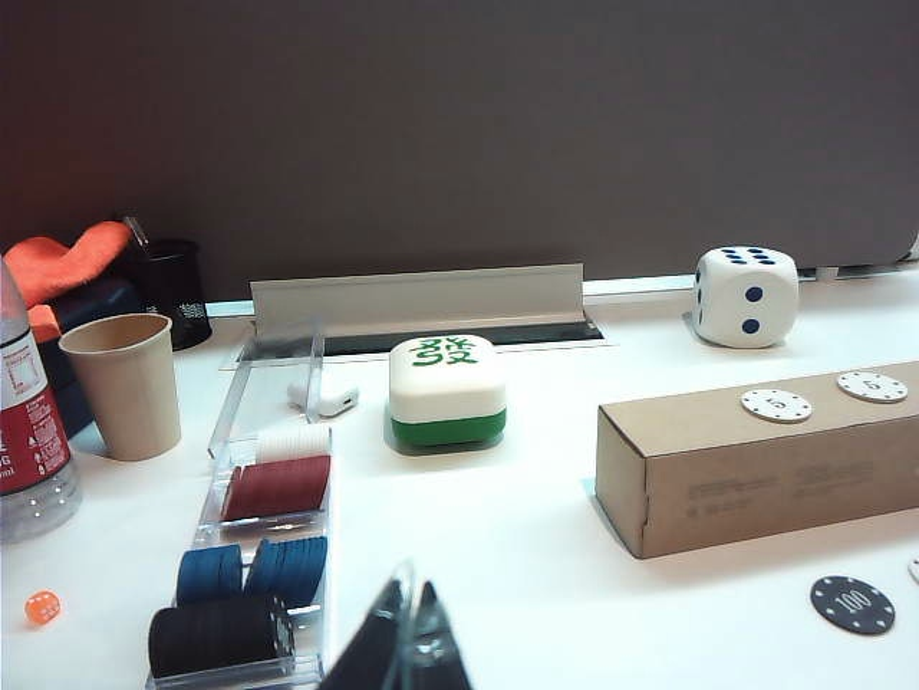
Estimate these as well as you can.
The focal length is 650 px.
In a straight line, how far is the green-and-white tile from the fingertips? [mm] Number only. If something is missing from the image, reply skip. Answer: 370
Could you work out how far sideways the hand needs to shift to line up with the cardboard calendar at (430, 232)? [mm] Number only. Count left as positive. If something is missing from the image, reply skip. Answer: skip
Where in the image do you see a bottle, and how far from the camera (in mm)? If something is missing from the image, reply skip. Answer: (26, 433), 391 millimeters
